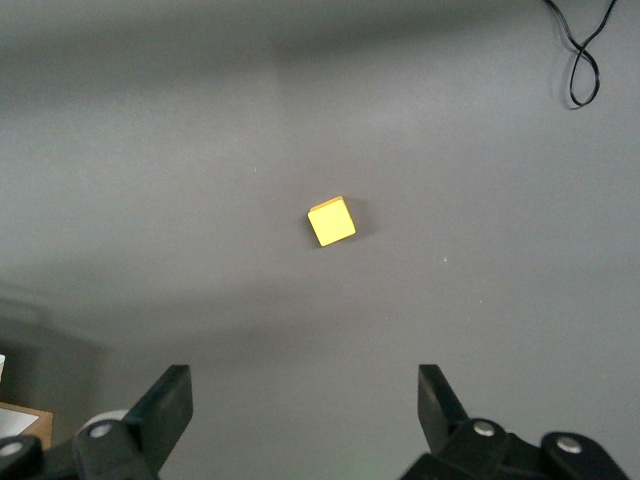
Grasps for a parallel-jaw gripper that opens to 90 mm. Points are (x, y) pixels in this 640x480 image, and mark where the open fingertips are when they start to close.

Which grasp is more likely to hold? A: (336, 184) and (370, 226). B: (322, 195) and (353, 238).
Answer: B

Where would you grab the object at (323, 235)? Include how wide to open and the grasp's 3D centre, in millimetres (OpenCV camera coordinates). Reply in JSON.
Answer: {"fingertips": [[309, 229], [355, 210]], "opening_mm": 72, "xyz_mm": [14, -31, 552]}

